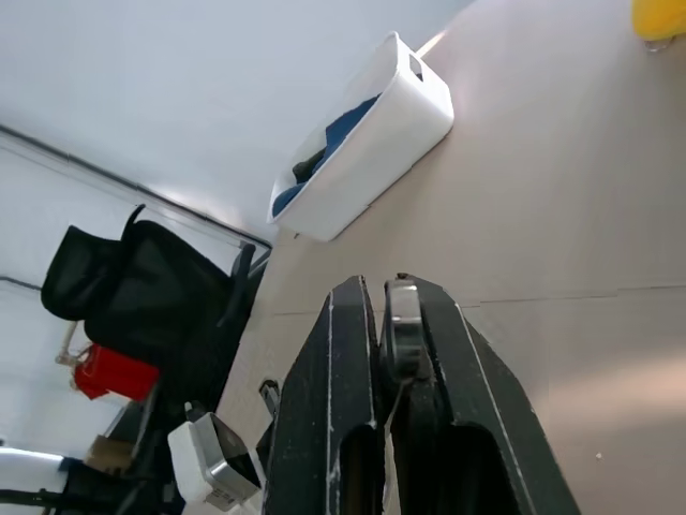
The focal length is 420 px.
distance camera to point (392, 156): 451 mm.
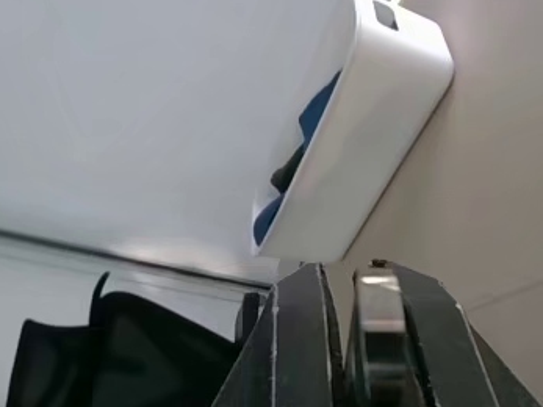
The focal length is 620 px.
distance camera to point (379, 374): 62 mm.
